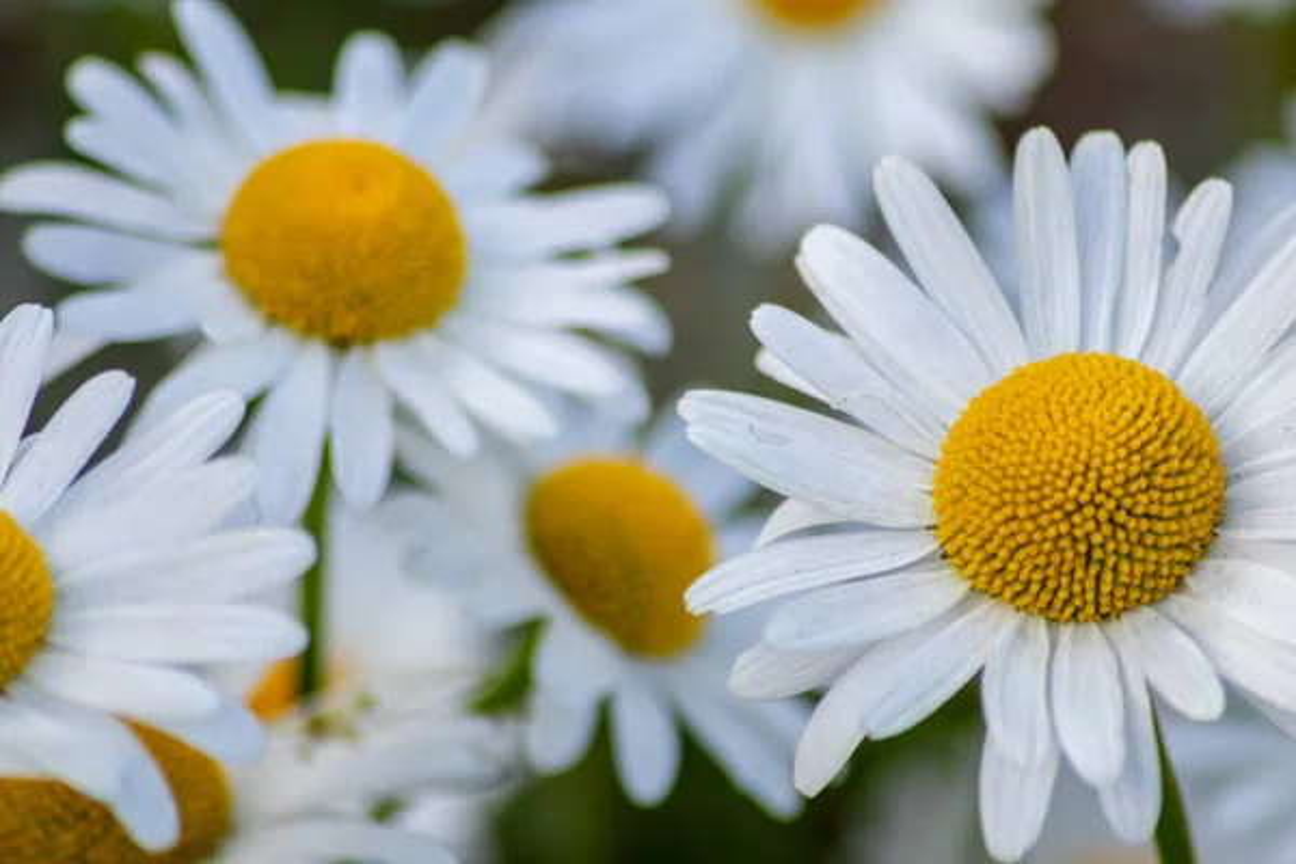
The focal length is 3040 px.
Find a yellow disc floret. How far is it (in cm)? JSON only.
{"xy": [1078, 489], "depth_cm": 19.0}
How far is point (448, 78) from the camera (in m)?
0.25
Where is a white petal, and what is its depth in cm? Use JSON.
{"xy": [180, 633], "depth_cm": 18.4}
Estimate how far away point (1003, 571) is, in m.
0.19
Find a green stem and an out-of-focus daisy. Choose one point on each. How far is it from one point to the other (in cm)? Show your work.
Green stem: pixel (316, 590), depth ≈ 22.2 cm
Out-of-focus daisy: pixel (608, 595), depth ≈ 23.6 cm
Offset across the image ≈ 2.1 cm
Depth offset = 23.6 − 22.2 = 1.4 cm
Distance = √(offset across the image² + depth offset²) = √(2.1² + 1.4²) = 2.5 cm
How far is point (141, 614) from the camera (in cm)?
18.6
